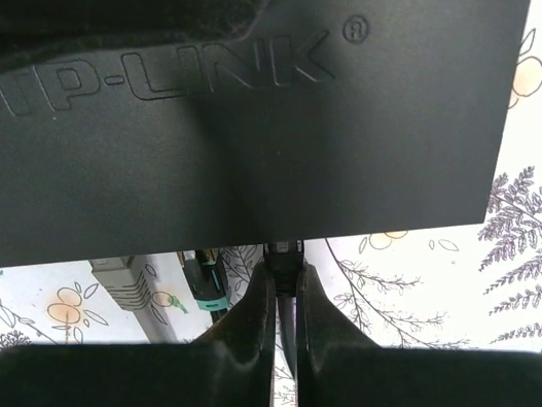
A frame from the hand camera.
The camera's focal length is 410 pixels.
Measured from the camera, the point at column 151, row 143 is 9.9cm away.
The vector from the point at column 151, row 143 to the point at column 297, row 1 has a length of 4.6cm.
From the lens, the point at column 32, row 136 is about 9.8cm away.
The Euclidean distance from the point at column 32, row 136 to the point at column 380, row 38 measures 8.3cm.
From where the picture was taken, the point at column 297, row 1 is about 8.4cm away.
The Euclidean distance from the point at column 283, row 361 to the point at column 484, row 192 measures 7.1cm.
